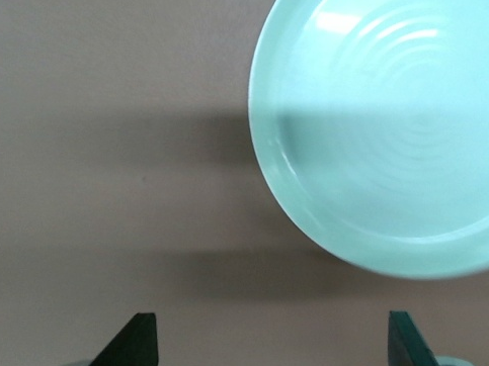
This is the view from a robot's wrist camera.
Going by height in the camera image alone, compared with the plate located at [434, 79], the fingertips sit lower.
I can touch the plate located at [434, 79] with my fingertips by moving 8 cm to the right, 11 cm up and 5 cm forward.
